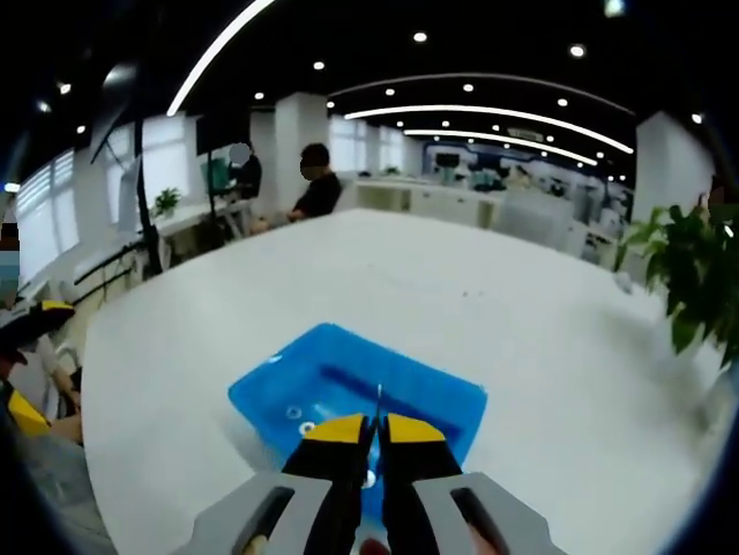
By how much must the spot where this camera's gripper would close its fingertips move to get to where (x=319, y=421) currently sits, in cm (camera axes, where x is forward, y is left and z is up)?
(7.4, 5.3, -5.5)

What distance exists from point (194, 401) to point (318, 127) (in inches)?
148.15

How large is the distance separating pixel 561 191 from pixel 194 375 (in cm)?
521.4

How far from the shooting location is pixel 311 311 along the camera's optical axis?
36.3 centimetres

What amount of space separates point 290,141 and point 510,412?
12.099 ft

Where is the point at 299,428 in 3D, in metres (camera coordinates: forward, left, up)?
(0.188, 0.065, -0.120)

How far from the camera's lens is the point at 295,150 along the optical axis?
9.335 feet

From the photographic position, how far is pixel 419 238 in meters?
0.704

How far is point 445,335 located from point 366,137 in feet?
17.424

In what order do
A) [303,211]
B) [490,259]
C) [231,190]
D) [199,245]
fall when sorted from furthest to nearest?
[199,245] > [303,211] > [231,190] > [490,259]

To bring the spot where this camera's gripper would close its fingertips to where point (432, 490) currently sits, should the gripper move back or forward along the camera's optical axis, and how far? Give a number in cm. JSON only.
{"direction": "back", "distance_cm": 7.8}

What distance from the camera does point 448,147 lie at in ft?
13.914

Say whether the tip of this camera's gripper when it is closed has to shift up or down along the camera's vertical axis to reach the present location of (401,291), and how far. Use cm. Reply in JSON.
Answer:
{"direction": "up", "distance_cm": 6.5}

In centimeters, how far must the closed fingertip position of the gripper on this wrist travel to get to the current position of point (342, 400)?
10.9

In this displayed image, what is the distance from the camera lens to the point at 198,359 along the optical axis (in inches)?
10.05

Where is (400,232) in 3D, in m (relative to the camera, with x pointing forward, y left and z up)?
(0.759, -0.087, 0.194)

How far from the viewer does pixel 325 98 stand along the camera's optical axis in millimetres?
2726

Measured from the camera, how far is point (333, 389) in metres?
0.233

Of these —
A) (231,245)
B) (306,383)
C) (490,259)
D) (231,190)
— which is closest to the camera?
(306,383)

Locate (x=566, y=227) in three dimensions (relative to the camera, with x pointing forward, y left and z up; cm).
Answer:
(99.3, -106.0, 36.6)

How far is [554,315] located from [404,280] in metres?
0.297

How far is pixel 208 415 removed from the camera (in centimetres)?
18.6

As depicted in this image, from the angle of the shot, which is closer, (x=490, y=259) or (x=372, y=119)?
(x=490, y=259)

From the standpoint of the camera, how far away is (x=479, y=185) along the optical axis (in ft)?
13.413

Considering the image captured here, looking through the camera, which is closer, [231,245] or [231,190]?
[231,245]

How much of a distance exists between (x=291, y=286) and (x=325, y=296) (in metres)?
0.078

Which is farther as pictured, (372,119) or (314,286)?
(372,119)
